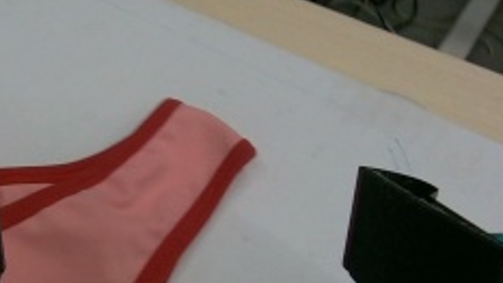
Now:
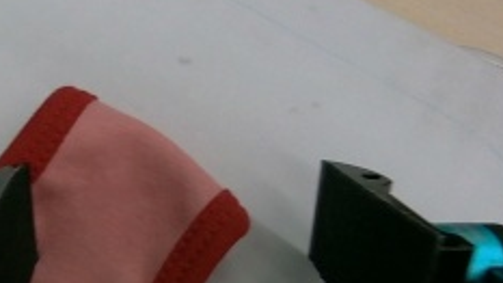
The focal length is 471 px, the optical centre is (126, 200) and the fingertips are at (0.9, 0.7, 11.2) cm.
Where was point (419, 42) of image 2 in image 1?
[347, 83]
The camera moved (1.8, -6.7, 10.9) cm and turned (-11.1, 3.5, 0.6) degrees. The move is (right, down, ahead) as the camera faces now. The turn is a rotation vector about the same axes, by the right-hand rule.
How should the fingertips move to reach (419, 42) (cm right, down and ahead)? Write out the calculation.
Same point in image 1: (347, 83)
Lens distortion: small
With the camera's turn undone = (347, 83) rotated by (11.1, -3.5, -0.6) degrees = (325, -18)
Parallax in x = 325 - 419 = -94 px
Pixels from centre = 325 - 126 = 199 px
Depth = (focal length × move right - pixels from centre × move ahead) / parallax = (471 × 1.8 - 199 × 10.9) / (-94) = (847.8 - 2169.1) / (-94) = -1321.3 / (-94) = 14.1 cm
Right of the camera = (x - centre x) × depth / focal length = (419 - 126) × 14.1 / 471 = 8.8 cm
Down from the camera = (y - centre y) × depth / focal length = (42 - 200) × 14.1 / 471 = -4.7 cm
Offset = (right, down, depth) - fingertips = (8.8, -4.7, 14.1) - (0.9, 0.7, 11.2) = (7.9, -5.4, 2.9) cm
Between the fingers? no
